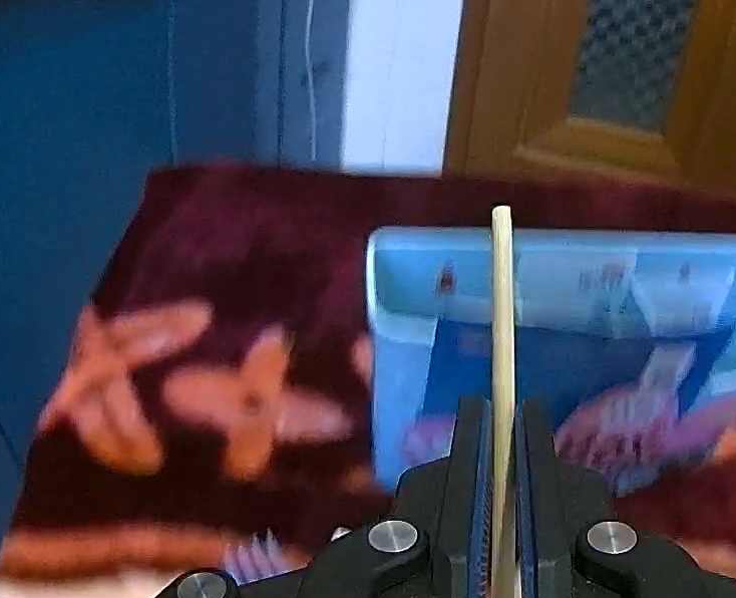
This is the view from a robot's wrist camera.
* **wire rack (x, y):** Wire rack not visible
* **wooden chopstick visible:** Y
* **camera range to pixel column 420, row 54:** 58.9 in
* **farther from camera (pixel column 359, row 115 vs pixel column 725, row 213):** Pixel column 359, row 115
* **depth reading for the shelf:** Can't see any shelf
